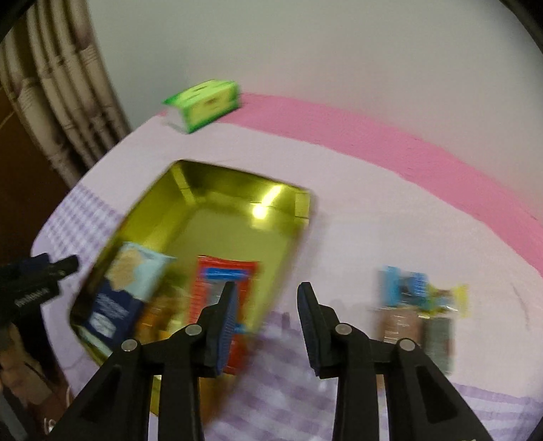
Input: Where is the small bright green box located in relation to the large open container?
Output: The small bright green box is on the table behind the large open container.
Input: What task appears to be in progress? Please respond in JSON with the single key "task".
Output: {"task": "moving small packaged items into or out of an open container on a table"}
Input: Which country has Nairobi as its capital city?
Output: Nairobi is the capital city of Kenya.
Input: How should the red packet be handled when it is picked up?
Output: It should be gripped gently but securely, so that the packaging is not crushed or torn.
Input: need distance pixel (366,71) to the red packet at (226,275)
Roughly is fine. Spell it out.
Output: forty-one centimetres
